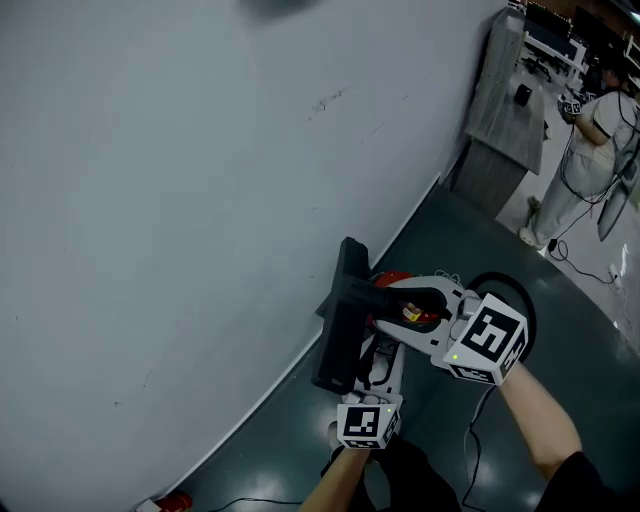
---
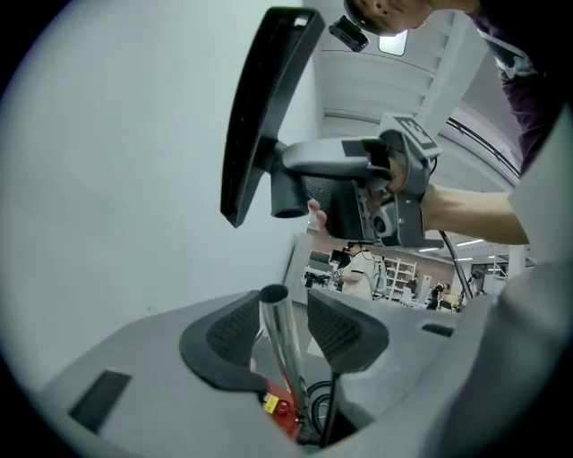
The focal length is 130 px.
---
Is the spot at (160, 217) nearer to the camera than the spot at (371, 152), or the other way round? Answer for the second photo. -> the spot at (371, 152)
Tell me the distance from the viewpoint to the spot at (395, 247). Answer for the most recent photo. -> approximately 11.7 centimetres
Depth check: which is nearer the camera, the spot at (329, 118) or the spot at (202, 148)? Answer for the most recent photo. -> the spot at (202, 148)
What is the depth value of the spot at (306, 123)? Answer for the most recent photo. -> approximately 80.9 centimetres
